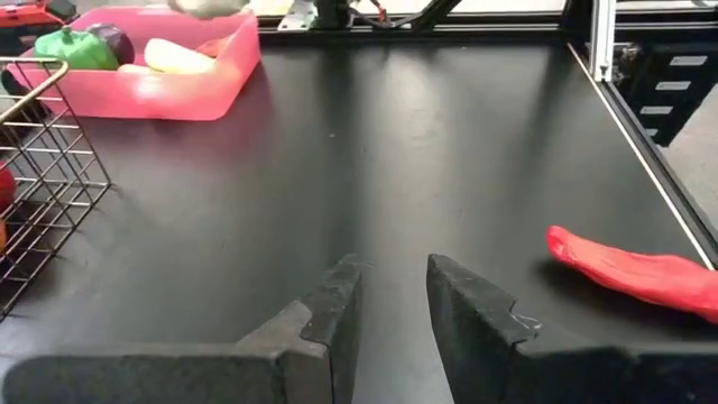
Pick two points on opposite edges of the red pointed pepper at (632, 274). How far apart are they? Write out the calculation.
Physical span ≈ 3.0 cm
Edges: (627, 293), (639, 253)
Span in pixels = √((639 − 627)² + (293 − 253)²) = 42 px
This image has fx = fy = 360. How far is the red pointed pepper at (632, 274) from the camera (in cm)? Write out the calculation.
Distance = focal length × physical span ÷ span in pixels = 360 × 3.0 ÷ 42 = 25.7 cm
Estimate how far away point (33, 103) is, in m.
0.465
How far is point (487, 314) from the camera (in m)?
0.068
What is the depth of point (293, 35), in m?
0.566
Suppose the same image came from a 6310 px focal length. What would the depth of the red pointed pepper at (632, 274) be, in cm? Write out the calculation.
Distance = focal length × physical span ÷ span in pixels = 6310 × 3.0 ÷ 42 = 450.7 cm
